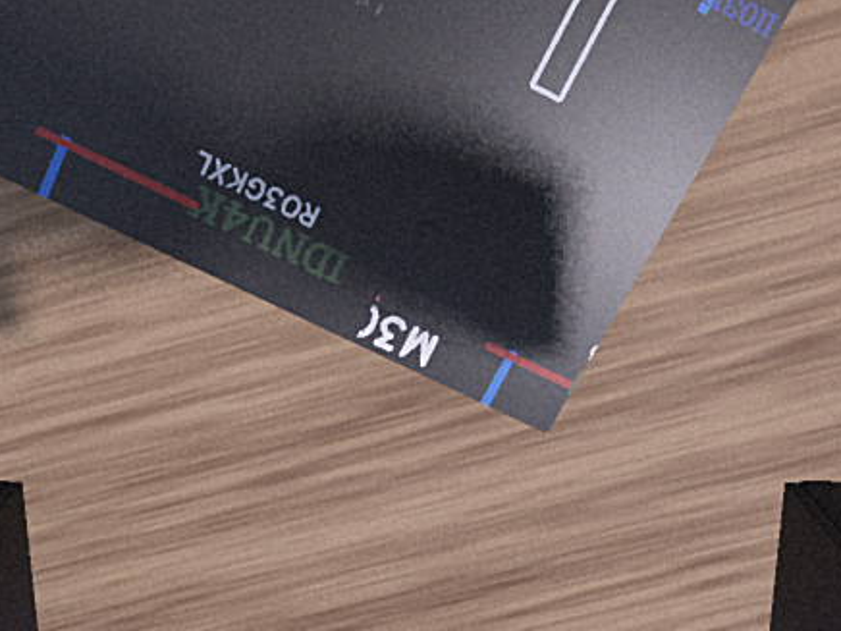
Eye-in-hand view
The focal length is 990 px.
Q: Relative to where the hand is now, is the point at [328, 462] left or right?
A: left
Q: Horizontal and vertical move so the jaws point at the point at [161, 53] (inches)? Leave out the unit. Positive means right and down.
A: -1.7, -2.3
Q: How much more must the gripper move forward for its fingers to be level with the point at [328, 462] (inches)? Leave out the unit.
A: 3.4
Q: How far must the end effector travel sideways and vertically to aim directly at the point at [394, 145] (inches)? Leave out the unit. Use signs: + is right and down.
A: -0.1, -1.7
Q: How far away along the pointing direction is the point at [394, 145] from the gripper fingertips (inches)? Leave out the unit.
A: 3.0
